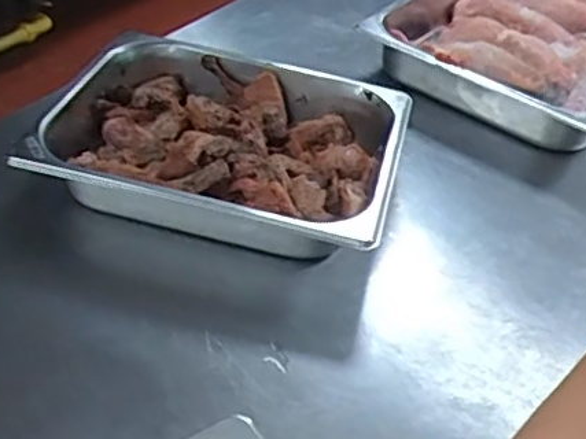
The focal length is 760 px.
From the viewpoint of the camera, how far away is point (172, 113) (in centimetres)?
73.4

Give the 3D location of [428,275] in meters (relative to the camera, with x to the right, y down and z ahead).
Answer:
(0.122, 0.050, 0.683)

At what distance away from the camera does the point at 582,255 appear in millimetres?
727

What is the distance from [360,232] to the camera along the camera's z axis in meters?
0.63

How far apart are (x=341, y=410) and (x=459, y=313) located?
0.493 feet

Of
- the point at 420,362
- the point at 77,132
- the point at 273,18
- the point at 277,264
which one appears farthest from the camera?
the point at 273,18

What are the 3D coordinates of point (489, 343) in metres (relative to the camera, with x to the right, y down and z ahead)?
(0.161, 0.102, 0.626)

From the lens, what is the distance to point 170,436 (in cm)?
52.8

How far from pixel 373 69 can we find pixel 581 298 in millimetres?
421

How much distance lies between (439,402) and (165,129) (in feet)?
1.18

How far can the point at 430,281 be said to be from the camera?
2.216 ft

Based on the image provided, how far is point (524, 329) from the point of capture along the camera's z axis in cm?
64.1

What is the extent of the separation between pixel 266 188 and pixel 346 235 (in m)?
0.10

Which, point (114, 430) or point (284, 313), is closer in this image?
point (114, 430)

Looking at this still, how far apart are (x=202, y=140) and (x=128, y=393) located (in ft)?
0.79

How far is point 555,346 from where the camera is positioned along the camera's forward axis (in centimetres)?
62.8

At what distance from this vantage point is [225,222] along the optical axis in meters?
0.65

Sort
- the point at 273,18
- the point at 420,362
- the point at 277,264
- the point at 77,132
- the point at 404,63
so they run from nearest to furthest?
1. the point at 420,362
2. the point at 277,264
3. the point at 77,132
4. the point at 404,63
5. the point at 273,18

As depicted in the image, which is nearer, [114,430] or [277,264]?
[114,430]

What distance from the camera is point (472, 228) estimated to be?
0.75 m

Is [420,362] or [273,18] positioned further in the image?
[273,18]

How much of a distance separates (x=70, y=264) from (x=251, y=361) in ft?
0.64

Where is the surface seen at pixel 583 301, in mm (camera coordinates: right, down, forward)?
(259, 73, 677)
